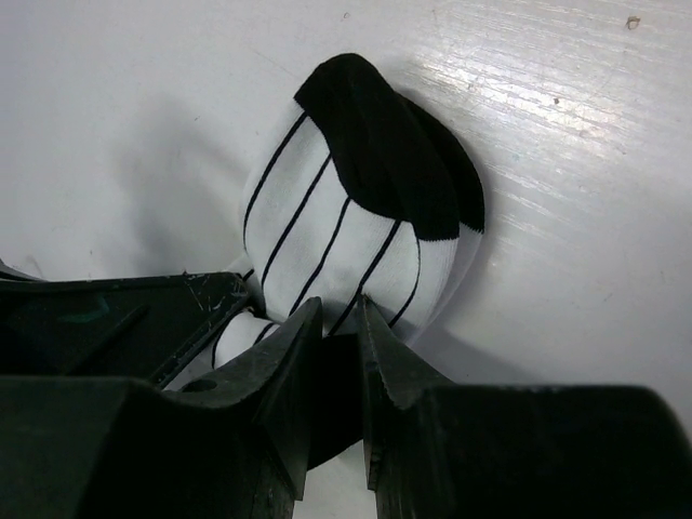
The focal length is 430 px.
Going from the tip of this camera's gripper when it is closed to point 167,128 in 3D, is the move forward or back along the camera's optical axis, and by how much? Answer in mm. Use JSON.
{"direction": "forward", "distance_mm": 33}

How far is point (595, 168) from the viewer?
0.10 meters

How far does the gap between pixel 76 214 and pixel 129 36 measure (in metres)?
0.11

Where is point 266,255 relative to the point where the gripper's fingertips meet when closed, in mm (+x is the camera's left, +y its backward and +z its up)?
(26, 0, 19)

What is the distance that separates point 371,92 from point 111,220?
0.17 m

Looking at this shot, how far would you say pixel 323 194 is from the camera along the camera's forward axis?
13.2 cm

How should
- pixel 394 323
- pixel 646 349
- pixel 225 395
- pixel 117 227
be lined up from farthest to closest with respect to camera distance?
pixel 117 227
pixel 394 323
pixel 646 349
pixel 225 395

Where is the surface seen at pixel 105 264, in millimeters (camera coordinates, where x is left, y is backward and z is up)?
(135, -228, -4)

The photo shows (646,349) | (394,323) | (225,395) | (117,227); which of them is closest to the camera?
(225,395)

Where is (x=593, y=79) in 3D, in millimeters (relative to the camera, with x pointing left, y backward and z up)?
(-53, -93, 39)

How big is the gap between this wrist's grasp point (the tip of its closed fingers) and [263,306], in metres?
0.03

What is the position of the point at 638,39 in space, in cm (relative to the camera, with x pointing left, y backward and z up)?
(-5.9, -8.8, 4.6)

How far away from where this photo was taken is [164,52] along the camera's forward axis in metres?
0.18

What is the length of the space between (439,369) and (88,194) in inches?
8.35

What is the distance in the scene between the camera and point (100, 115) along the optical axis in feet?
0.70

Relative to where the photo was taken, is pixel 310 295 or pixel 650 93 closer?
pixel 650 93

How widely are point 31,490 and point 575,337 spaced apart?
0.344ft

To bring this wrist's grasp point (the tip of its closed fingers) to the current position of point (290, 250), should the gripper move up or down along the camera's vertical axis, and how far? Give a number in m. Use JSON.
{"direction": "up", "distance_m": 0.021}

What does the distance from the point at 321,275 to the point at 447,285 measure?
0.140 feet

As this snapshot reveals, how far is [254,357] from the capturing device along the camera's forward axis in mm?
92

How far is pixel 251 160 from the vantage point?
0.15m

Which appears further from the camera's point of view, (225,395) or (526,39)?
(526,39)

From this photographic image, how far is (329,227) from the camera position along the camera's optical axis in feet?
0.43

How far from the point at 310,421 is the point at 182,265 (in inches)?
3.78

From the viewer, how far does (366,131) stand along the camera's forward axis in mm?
117

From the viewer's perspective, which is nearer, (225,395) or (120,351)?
(225,395)

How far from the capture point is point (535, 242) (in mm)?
104
